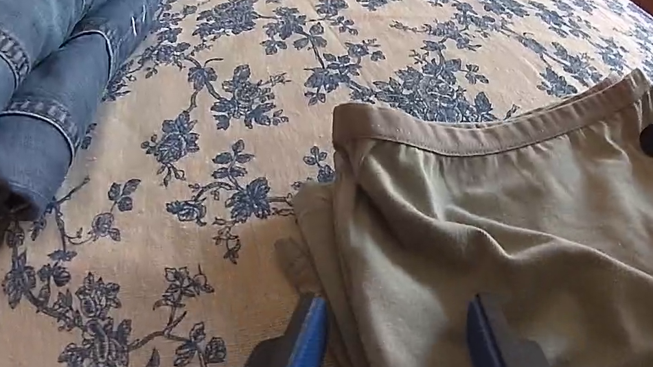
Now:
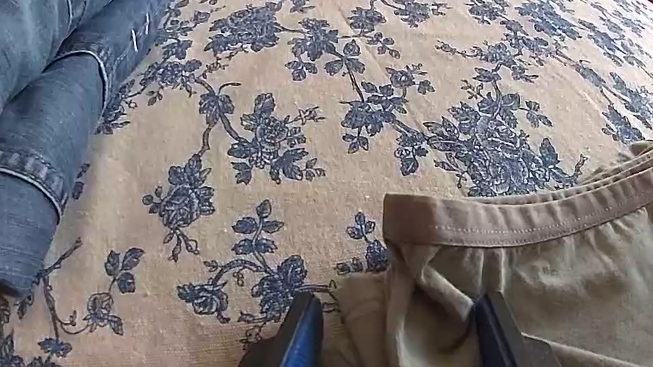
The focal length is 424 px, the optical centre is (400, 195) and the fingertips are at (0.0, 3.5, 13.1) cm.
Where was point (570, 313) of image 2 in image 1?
[494, 213]
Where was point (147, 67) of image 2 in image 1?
[144, 50]
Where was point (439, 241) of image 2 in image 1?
[375, 135]
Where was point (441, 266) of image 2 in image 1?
[379, 158]
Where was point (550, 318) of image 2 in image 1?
[473, 215]
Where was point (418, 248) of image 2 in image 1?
[359, 143]
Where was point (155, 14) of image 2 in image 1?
[150, 7]
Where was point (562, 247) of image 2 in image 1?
[485, 163]
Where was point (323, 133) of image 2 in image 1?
[288, 92]
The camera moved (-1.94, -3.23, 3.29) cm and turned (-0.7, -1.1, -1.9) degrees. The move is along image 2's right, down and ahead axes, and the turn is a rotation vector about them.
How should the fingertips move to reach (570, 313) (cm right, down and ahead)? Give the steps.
Match in image 1: (494, 213)
Lens distortion: too large to triangulate
Depth ≈ 12.6 cm
Right of the camera ≈ 5.5 cm
Down from the camera ≈ 3.9 cm
Offset = (right, down, depth) - fingertips = (5.5, 3.9, 12.6) - (0.0, 3.5, 13.1) = (5.5, 0.4, -0.5) cm
Between the fingers? no
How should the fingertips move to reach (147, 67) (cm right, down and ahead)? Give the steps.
Match in image 1: (144, 50)
Lens distortion: too large to triangulate
Depth ≈ 20.0 cm
Right of the camera ≈ -14.3 cm
Down from the camera ≈ -7.2 cm
Offset = (right, down, depth) - fingertips = (-14.3, -7.2, 20.0) - (0.0, 3.5, 13.1) = (-14.3, -10.7, 6.9) cm
Between the fingers? no
